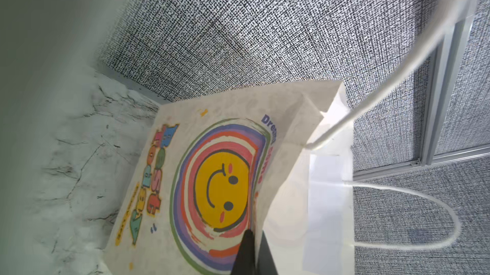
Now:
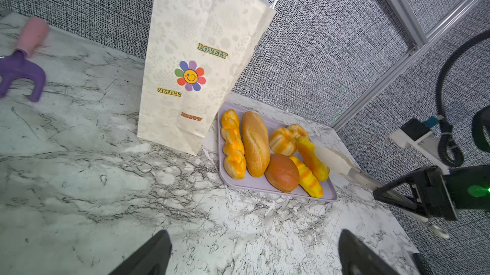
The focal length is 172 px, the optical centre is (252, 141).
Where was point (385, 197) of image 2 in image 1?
out of view
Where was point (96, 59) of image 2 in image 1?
[78, 103]
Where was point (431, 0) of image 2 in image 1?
[454, 138]
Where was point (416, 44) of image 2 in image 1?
[420, 160]
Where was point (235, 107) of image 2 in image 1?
hidden
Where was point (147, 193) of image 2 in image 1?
out of view
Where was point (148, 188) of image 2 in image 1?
out of view
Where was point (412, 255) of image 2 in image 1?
out of view
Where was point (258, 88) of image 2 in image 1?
hidden
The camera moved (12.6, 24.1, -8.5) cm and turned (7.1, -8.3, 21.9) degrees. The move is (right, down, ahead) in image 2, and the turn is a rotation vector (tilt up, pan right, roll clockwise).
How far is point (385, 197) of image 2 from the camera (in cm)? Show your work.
Same point in image 1: out of view, so can't triangulate
Estimated depth ≈ 31.6 cm
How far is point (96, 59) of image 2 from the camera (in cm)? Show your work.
Same point in image 1: (78, 103)
Lens distortion: small
With the camera's turn undone = (78, 103) rotated by (-7.1, 8.3, -21.9) degrees = (124, 183)
Shift in y = 183 − 59 = 124 px
Pixels from centre = 183 − 141 = 42 px
Depth = (focal length × move down − pixels from centre × move ahead) / shift = (172 × 24.1 − 42 × (-8.5)) / 124 = (4145.2 − (-357)) / 124 = 4502.2 / 124 = 36.3 cm
